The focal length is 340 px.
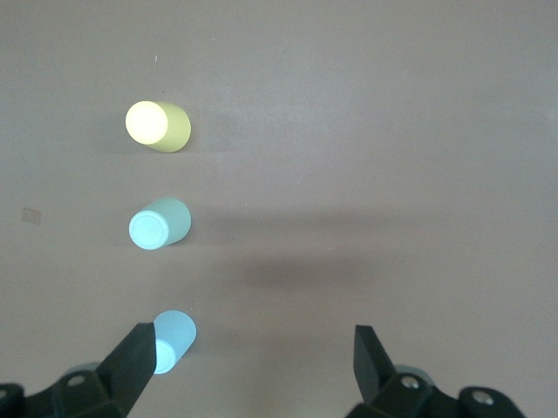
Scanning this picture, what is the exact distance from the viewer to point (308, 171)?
0.54 m

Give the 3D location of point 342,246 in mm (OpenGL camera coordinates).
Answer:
(100, -60, -556)

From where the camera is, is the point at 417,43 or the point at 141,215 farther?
the point at 417,43

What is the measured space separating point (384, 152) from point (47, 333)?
64.8 centimetres

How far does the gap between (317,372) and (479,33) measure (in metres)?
0.61

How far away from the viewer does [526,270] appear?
22.04 inches

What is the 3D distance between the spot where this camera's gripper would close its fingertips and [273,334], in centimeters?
44.5

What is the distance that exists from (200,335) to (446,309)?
0.42 metres

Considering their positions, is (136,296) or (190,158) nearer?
(190,158)

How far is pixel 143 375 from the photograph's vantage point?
0.440ft

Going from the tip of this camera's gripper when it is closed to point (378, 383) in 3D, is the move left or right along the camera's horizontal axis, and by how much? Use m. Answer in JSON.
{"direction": "right", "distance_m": 0.044}

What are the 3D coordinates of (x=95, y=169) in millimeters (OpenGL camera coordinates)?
(-298, 66, -538)

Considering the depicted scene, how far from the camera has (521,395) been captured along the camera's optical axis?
23.45 inches

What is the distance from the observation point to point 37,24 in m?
0.50

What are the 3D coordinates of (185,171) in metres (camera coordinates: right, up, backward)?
(-0.153, 0.063, -0.538)

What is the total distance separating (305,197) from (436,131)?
0.752ft

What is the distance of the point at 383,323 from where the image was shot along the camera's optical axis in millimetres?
576

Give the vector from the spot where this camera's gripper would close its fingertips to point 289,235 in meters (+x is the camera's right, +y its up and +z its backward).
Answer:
(0.025, 0.019, -0.389)

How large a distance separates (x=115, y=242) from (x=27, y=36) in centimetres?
33.9

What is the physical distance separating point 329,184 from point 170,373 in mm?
433

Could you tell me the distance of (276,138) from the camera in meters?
0.53

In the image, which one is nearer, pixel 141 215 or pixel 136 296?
pixel 141 215

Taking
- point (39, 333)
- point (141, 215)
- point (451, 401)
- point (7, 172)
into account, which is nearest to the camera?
point (451, 401)

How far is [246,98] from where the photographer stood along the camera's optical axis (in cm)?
52.0

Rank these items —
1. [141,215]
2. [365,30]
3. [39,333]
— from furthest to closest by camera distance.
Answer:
1. [39,333]
2. [365,30]
3. [141,215]

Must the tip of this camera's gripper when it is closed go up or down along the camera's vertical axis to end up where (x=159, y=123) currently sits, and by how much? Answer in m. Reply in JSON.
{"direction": "up", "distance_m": 0.175}

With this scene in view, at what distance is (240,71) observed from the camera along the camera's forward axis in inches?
20.21
